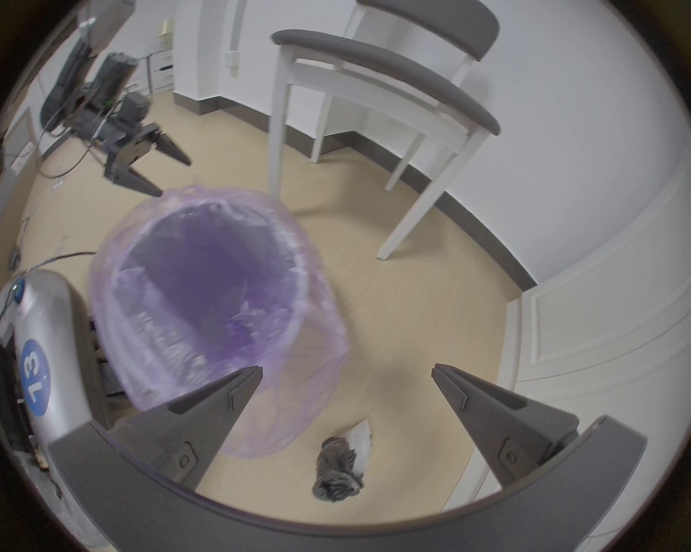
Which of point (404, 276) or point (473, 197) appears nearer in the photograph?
point (404, 276)

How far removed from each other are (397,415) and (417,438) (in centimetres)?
8.9

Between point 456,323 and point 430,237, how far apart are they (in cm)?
34.1

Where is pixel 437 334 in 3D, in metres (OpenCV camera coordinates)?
(0.267, 0.168, 0.494)

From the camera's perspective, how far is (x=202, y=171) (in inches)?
20.09

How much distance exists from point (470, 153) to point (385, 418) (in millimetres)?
558

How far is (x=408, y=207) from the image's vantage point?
2.410 ft

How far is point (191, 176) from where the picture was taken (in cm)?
48.8

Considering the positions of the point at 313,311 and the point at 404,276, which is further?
the point at 404,276

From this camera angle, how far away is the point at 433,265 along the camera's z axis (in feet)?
2.024

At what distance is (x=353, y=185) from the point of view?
686 mm

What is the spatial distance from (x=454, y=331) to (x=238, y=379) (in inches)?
23.96

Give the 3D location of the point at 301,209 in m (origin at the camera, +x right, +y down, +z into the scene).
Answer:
(-0.137, -0.208, 0.552)

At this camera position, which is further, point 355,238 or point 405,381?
point 355,238

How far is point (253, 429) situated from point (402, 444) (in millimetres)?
330

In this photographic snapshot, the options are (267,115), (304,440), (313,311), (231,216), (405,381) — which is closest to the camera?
(313,311)

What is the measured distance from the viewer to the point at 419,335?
0.476 m

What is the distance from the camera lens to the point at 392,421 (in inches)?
13.93

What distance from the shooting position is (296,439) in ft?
0.944

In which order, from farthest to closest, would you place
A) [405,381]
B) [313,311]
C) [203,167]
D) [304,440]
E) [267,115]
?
[267,115]
[203,167]
[405,381]
[304,440]
[313,311]

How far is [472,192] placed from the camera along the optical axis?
0.669 m

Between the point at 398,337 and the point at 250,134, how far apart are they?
1.030 meters

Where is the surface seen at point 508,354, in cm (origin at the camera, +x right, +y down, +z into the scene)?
(59.0, 28.2, 50.8)
